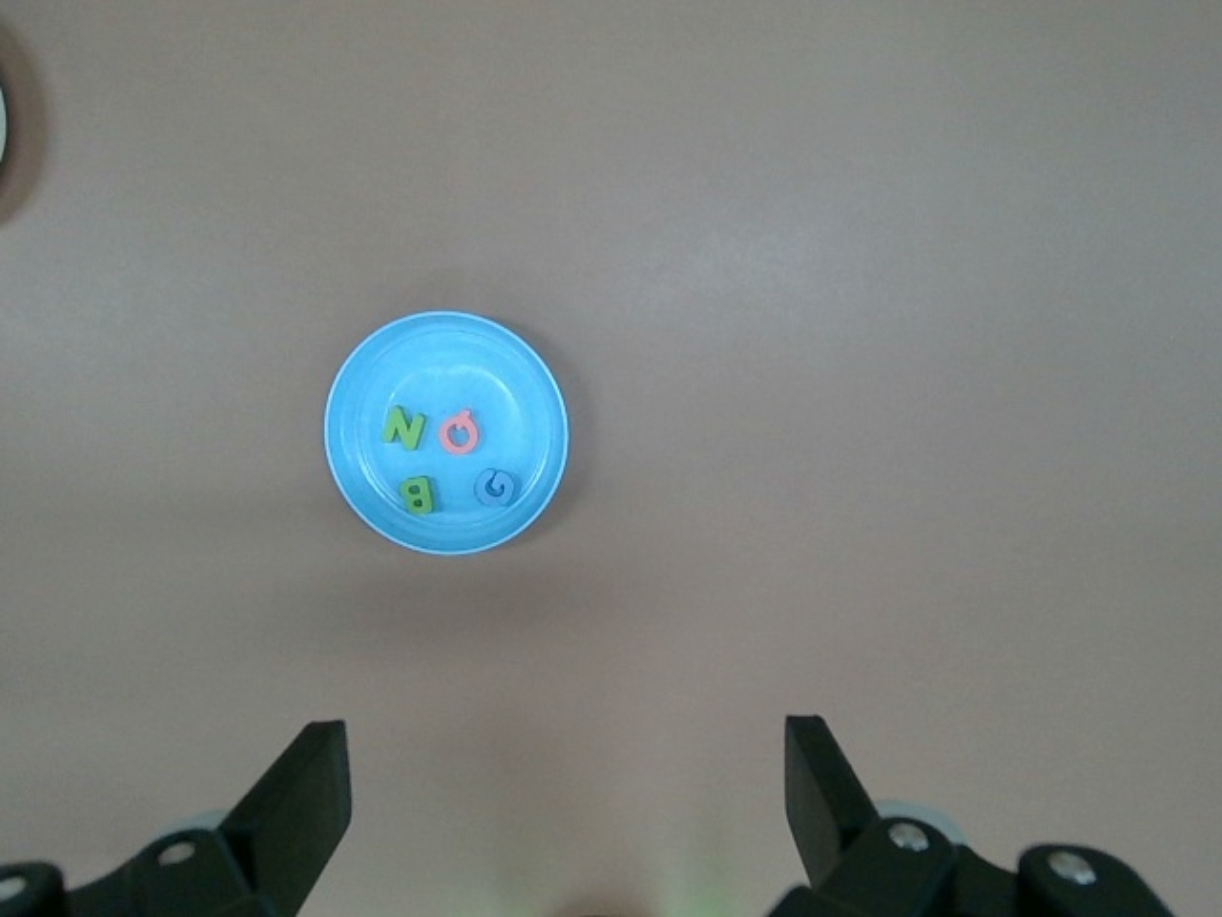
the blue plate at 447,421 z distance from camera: 24 inches.
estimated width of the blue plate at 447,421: 8 inches.
